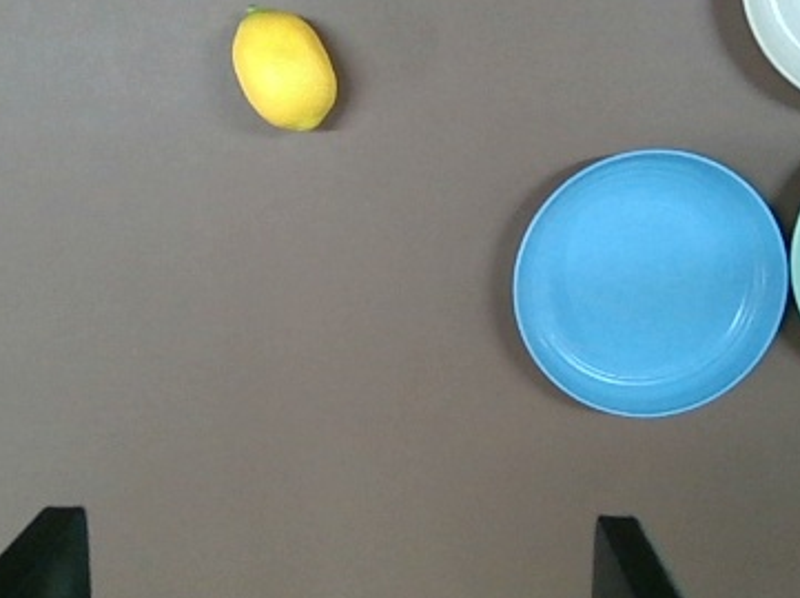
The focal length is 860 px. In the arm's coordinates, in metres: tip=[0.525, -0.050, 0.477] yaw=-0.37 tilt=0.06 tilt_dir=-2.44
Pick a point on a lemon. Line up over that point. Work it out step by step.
Lemon: pixel (284, 69)
Spot straight below the gripper: (401, 228)
Error right in the image ≈ -0.072 m
Error up in the image ≈ 0.115 m
Image right, in the arm's axes = (cos(yaw), sin(yaw)) = (cos(-0.37), sin(-0.37)) = (0.932, -0.362)
Image up, in the arm's axes = (-sin(yaw), cos(yaw)) = (0.362, 0.932)
Move = error right × image right + error up × image up = -0.072 × (0.932, -0.362) + 0.115 × (0.362, 0.932) = (-0.025, 0.133) m
Target = tip + move = (0.525, -0.050) + (-0.025, 0.133) = (0.500, 0.083) m
Distance to move = √((-0.025)² + 0.133²) = 0.135 m
Lined up before the move (within 0.02 m)? 0.135 ≥ 0.02, so no
